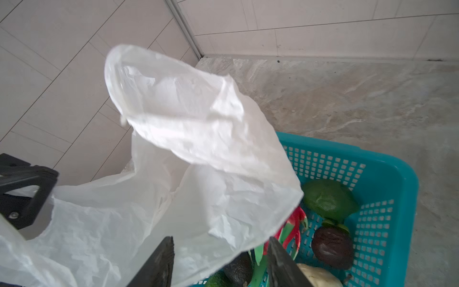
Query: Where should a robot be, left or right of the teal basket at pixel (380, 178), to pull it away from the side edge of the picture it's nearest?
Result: left
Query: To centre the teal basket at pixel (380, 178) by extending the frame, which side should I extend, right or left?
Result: right
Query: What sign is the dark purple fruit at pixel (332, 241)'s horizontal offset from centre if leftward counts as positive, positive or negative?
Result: negative
